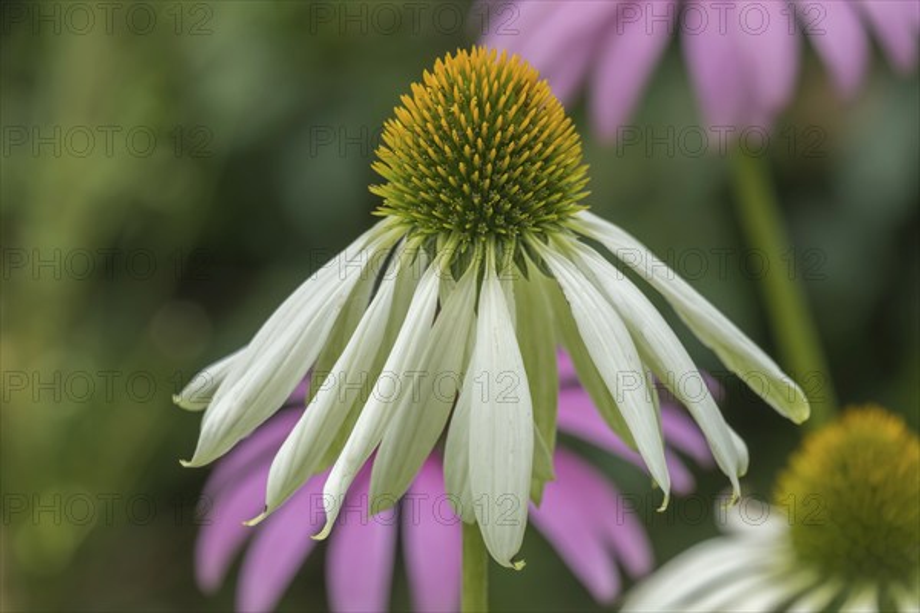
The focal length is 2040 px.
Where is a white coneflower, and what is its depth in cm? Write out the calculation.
Pixel: (477, 319)
Edge pixels: (201, 429), (647, 250)
Size in the image = √((647 - 201)² + (429 - 250)²) = 481 px
Actual size ≈ 6.7 cm
Depth = focal length · actual size / size in the image = 2040 · 6.7 / 481 = 28.4 cm
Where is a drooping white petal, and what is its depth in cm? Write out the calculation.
Pixel: (499, 428)
Edge pixels: (489, 265), (508, 566)
Size in the image = √((508 - 489)² + (566 - 265)²) = 302 px
Actual size ≈ 3.9 cm
Depth = focal length · actual size / size in the image = 2040 · 3.9 / 302 = 26.3 cm
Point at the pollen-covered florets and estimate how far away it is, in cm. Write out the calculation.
Pixel: (480, 152)
Edge pixels: (377, 150), (580, 154)
Size in the image = √((580 - 377)² + (154 - 150)²) = 203 px
Actual size ≈ 3.0 cm
Depth = focal length · actual size / size in the image = 2040 · 3.0 / 203 = 30.1 cm
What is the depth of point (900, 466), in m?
0.396
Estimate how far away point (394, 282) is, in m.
0.288
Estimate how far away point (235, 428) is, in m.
0.274
